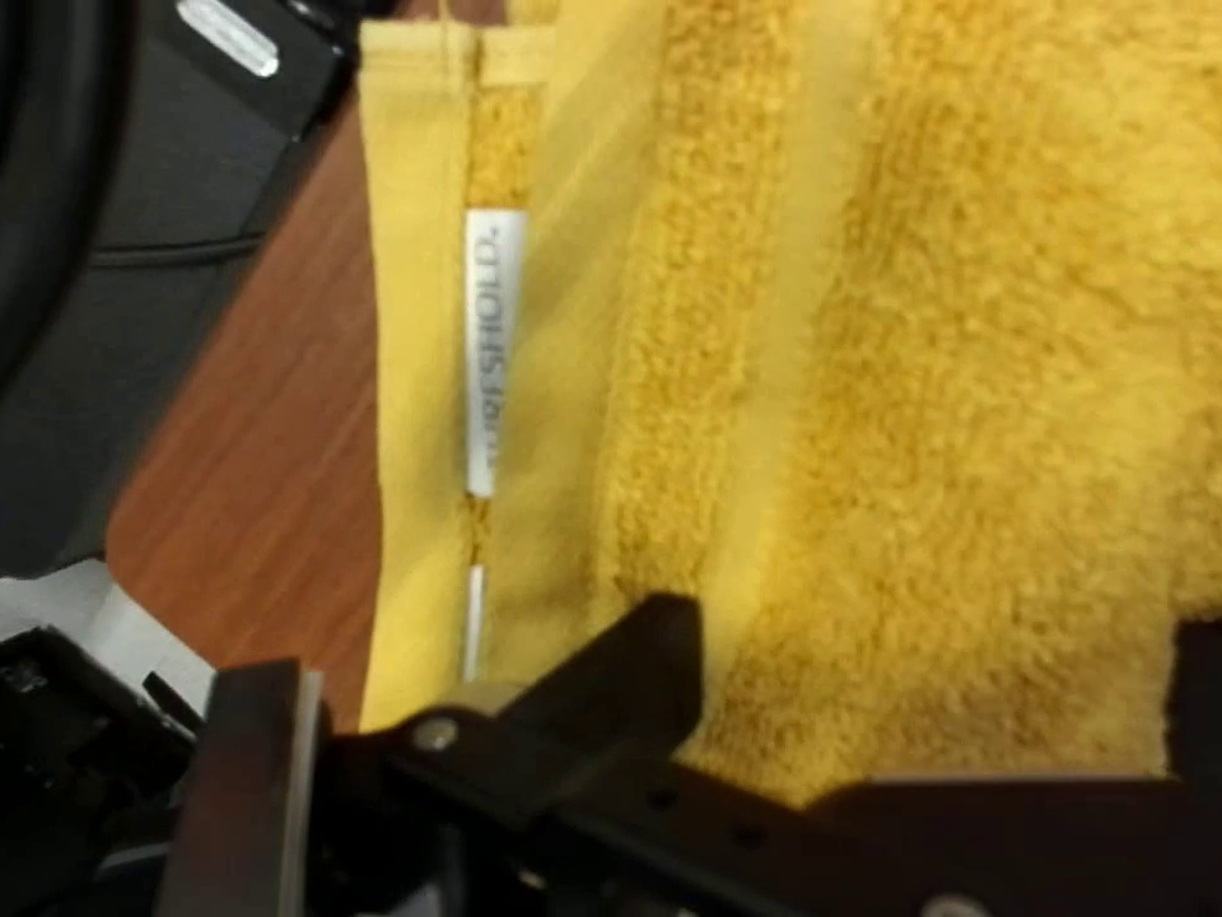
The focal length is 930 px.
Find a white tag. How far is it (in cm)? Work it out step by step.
Location: (493, 227)
Opposite edges: (495, 210), (495, 460)
Size in the image = 460 - 210 = 250 px
Real size ~ 3.9 cm
Distance = focal length * real size / size in the image = 930 * 3.9 / 250 = 14.5 cm
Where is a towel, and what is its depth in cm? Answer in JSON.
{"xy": [1081, 434], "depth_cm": 12.9}
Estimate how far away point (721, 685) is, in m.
0.149
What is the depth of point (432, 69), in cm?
14.0
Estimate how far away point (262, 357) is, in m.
0.161
